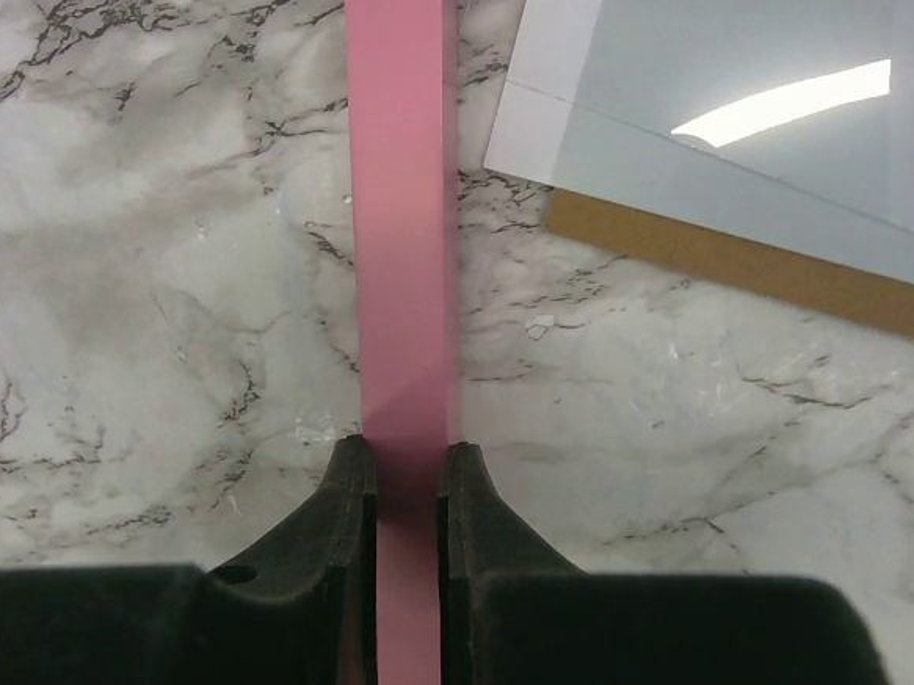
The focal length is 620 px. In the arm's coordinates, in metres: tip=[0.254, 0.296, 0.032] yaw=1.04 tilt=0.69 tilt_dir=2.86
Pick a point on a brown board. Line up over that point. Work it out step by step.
Brown board: pixel (888, 304)
Spot straight below the gripper: (419, 460)
Error right in the image ≈ 0.104 m
Error up in the image ≈ 0.037 m
Image right, in the arm's axes = (cos(yaw), sin(yaw)) = (cos(1.04), sin(1.04)) = (0.506, 0.862)
Image up, in the arm's axes = (-sin(yaw), cos(yaw)) = (-0.862, 0.506)
Move = error right × image right + error up × image up = 0.104 × (0.506, 0.862) + 0.037 × (-0.862, 0.506) = (0.021, 0.108) m
Target = tip + move = (0.254, 0.296) + (0.021, 0.108) = (0.275, 0.404) m
Length of the move = √(0.021² + 0.108²) = 0.110 m
Already lined up (within 0.02 m)? 0.110 ≥ 0.02, so no
